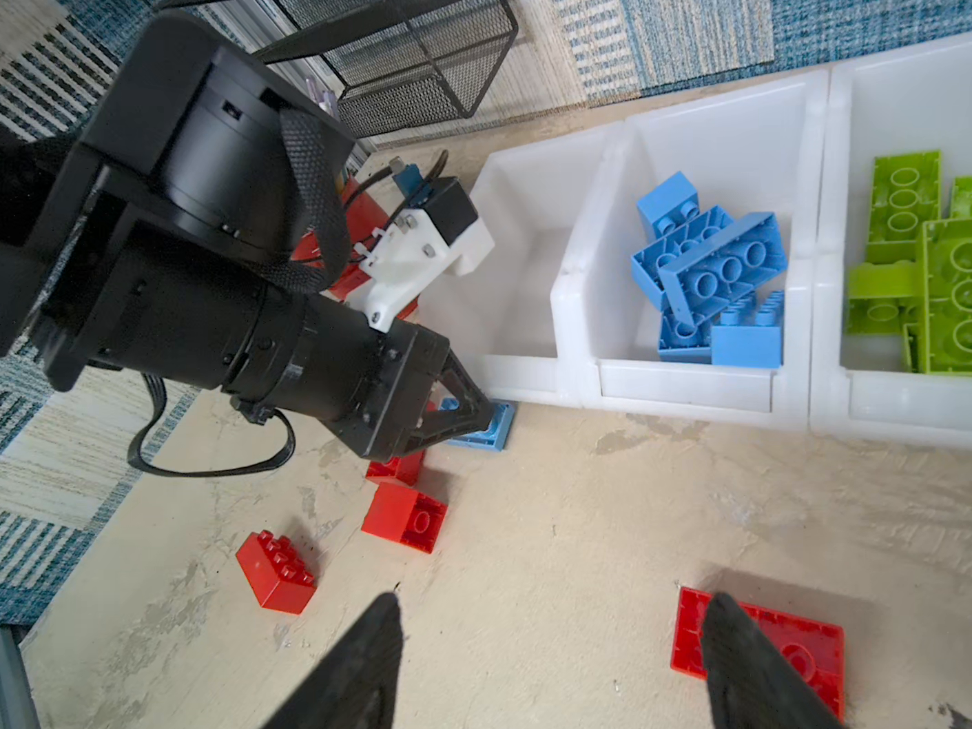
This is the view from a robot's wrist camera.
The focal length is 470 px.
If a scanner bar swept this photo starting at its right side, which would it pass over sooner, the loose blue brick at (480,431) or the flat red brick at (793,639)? the flat red brick
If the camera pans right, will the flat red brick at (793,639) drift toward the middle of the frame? yes
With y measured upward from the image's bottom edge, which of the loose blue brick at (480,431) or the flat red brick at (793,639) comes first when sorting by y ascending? the flat red brick
